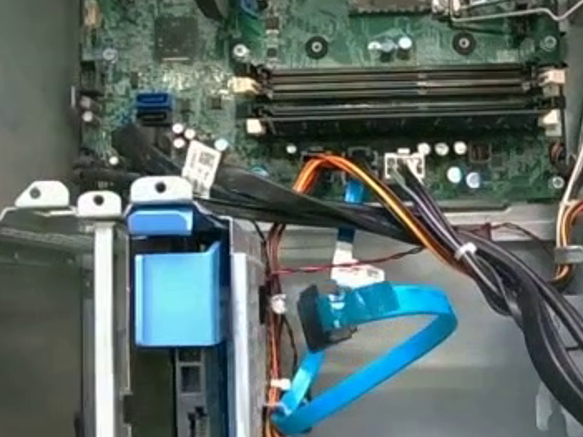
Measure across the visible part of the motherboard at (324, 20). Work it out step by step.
True size ≈ 24.2 cm
Endpoints: (84, 15), (562, 25)
Size in pixels = √((562 - 84)² + (25 - 15)²) = 478 px
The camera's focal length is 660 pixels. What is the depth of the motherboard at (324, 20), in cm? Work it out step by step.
Distance from the camera = focal length · true size / size in pixels = 660 · 24.2 / 478 = 33.4 cm
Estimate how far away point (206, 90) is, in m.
0.333
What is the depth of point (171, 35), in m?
0.334
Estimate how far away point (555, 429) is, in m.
0.339
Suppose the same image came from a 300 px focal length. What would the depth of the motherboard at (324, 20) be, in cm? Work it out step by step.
Distance from the camera = focal length · true size / size in pixels = 300 · 24.2 / 478 = 15.2 cm
